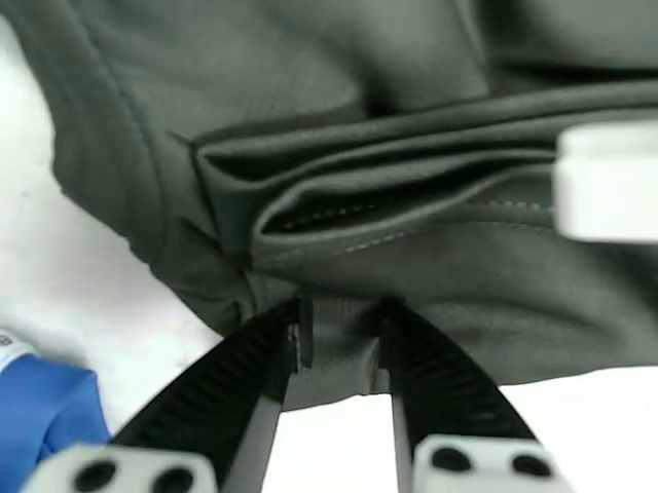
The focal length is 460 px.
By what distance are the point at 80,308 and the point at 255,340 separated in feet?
0.21

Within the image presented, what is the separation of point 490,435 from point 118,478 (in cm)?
6.1

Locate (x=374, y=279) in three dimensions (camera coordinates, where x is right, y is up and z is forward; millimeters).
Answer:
(13, -10, 133)

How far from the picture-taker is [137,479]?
0.229 ft

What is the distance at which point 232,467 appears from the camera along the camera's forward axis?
0.254 feet

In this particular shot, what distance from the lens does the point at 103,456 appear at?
7.3 centimetres

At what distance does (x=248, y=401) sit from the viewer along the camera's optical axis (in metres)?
0.09

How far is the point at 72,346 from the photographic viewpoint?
0.15 m

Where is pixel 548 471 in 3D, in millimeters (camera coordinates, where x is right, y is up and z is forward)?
(34, -36, 73)

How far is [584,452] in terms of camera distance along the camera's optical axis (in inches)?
6.54

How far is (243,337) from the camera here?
0.11m

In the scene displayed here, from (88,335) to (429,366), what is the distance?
0.346 ft

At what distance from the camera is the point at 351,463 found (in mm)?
167

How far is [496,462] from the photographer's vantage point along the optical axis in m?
0.07

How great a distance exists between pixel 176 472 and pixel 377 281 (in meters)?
0.07

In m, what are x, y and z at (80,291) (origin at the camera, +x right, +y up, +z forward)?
(-0.073, -0.013, 0.137)

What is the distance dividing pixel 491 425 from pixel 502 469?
11 millimetres

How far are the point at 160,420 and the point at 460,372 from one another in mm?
61
